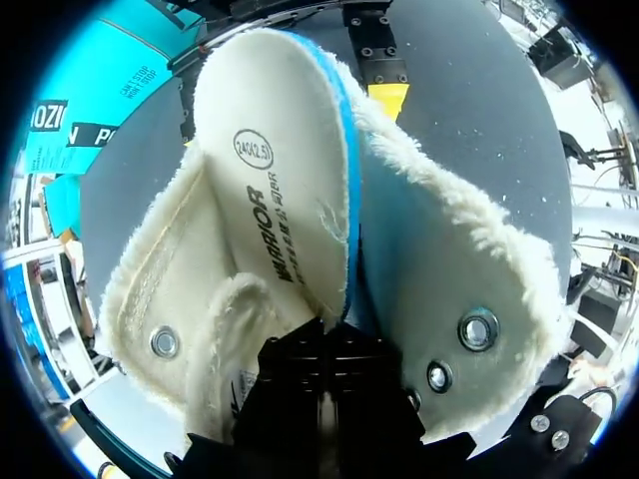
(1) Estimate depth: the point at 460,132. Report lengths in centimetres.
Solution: 9.9 cm
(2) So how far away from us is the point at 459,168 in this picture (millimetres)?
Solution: 103 mm
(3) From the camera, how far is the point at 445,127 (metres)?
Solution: 0.100 m
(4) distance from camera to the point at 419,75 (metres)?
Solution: 0.095 m
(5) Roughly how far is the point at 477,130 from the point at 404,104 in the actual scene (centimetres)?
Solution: 5.3 cm
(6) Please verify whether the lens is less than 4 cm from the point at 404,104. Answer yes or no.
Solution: No
